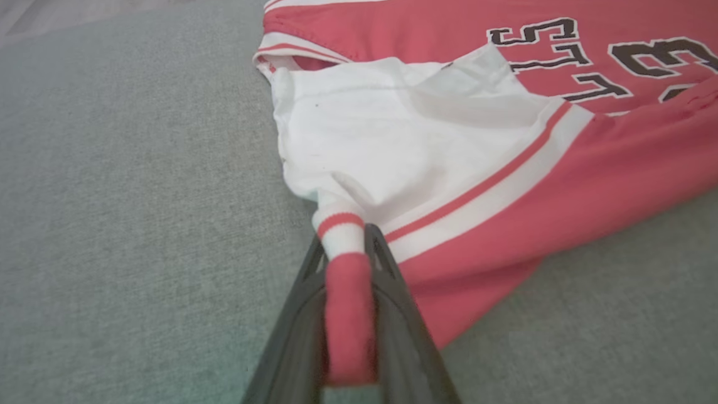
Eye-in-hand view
How far back from the lens is pixel 145,88?
(A) 8.7 cm (B) 18.3 cm (C) 4.2 cm (D) 38.3 cm
B
Tell which is farther away: pixel 455,353 or pixel 215,149.
(A) pixel 215,149 (B) pixel 455,353
A
How far is pixel 639,53 from me, looking through this camera?
(A) 7.0 cm (B) 19.3 cm (C) 31.9 cm (D) 11.6 cm
B
Pixel 609,323 is how far from the camera?
(A) 15.6 cm (B) 22.5 cm (C) 10.8 cm (D) 7.5 cm
C
Estimate the camera's range to pixel 285,80.
(A) 16.5 cm (B) 2.8 cm (C) 9.2 cm (D) 5.1 cm
A
depth of pixel 409,239
(A) 11.6 cm (B) 7.5 cm
A
